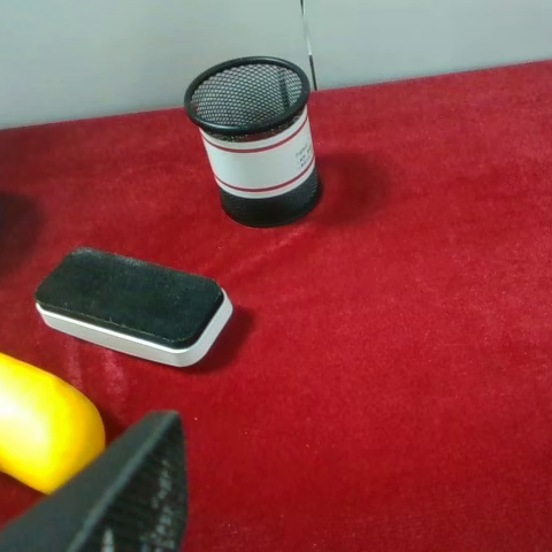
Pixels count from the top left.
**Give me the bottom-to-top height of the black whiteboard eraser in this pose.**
3.2 cm

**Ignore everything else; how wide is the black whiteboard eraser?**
6.2 cm

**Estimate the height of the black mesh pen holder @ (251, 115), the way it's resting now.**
9.7 cm

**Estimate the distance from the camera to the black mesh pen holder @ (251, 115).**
51.1 cm

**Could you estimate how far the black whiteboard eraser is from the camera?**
45.1 cm

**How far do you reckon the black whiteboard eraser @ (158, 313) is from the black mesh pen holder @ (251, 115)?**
16.1 cm

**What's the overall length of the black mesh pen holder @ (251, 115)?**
12.2 cm

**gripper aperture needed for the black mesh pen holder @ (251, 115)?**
7.6 cm

